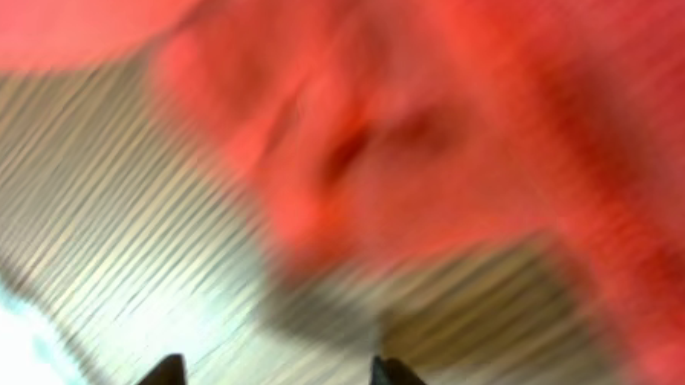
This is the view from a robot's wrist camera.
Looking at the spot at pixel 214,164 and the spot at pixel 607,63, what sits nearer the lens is the spot at pixel 607,63.
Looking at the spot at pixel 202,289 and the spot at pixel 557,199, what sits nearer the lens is the spot at pixel 557,199.
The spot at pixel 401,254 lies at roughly 10 cm from the camera.
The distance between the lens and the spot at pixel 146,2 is 10 cm.
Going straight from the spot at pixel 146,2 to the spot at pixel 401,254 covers 7 cm.
